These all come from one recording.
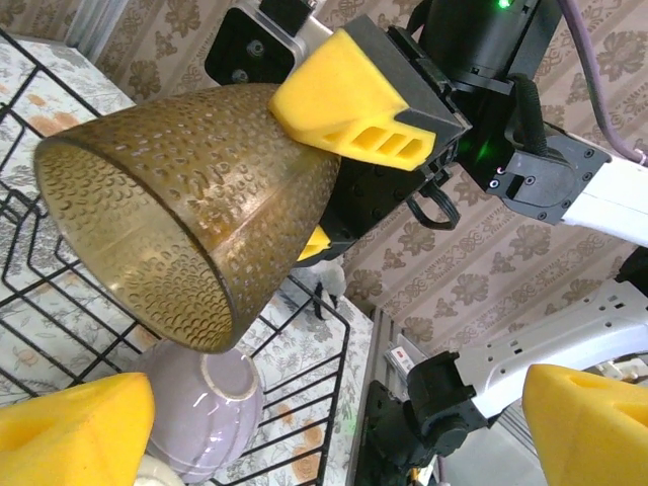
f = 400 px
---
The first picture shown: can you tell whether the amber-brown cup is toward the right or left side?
left
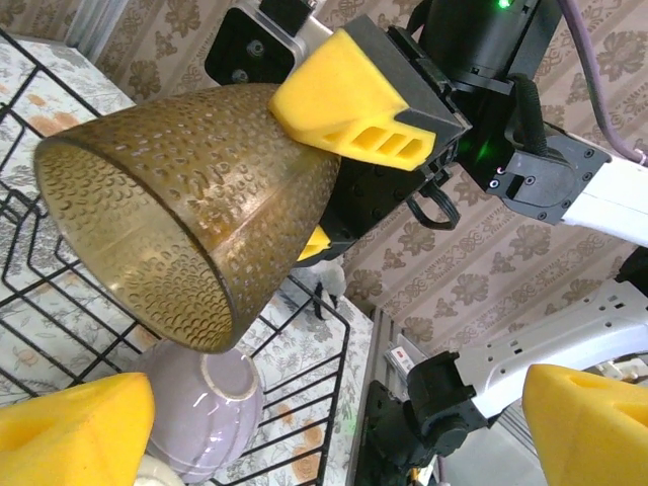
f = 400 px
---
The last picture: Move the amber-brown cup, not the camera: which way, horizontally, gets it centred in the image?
right
